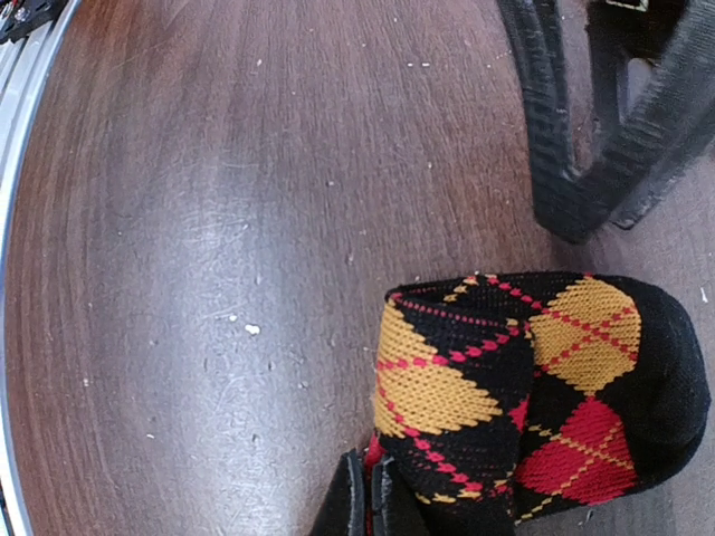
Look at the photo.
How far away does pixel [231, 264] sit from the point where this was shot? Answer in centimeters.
about 11.3 cm

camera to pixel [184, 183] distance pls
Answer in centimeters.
about 12.0 cm

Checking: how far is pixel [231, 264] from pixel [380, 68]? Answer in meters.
about 0.087 m

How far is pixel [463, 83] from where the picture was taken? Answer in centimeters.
about 12.4 cm

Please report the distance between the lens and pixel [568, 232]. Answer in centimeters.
about 7.9 cm

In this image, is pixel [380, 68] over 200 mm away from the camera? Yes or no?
no

